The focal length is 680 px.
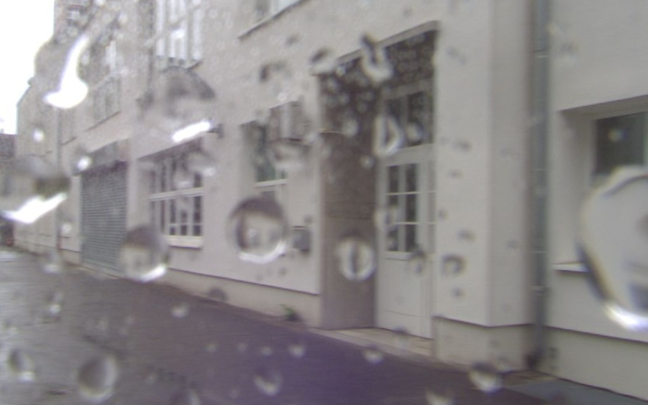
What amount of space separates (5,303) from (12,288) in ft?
9.36

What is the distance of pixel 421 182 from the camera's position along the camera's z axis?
1068 cm

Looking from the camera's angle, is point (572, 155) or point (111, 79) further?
point (111, 79)

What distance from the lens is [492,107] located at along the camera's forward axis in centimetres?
703

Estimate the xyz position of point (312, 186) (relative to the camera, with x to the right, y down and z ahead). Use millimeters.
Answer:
(-180, -224, 9807)

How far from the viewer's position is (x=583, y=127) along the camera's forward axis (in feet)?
23.6

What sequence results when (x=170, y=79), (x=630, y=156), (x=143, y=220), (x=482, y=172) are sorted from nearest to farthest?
(x=482, y=172) < (x=630, y=156) < (x=170, y=79) < (x=143, y=220)

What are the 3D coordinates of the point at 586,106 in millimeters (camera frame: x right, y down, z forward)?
(2376, -854, 6840)

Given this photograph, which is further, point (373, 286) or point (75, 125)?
point (75, 125)

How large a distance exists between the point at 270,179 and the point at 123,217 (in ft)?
26.9

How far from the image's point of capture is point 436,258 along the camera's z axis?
29.3 ft

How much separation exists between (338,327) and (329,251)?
39.9 inches

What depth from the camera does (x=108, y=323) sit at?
32.1ft

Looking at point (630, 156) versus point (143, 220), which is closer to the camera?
point (630, 156)

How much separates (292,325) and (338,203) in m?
1.83

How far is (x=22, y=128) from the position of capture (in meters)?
39.2

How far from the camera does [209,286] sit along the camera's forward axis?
13.2 m

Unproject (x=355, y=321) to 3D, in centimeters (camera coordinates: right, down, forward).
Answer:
(42, 161, 973)

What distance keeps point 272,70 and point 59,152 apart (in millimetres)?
19604

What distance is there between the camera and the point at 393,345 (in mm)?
8598

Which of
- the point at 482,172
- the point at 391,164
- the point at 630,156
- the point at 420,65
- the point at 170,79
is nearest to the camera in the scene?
the point at 482,172

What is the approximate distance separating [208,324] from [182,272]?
4978 millimetres

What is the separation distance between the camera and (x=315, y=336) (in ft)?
29.8
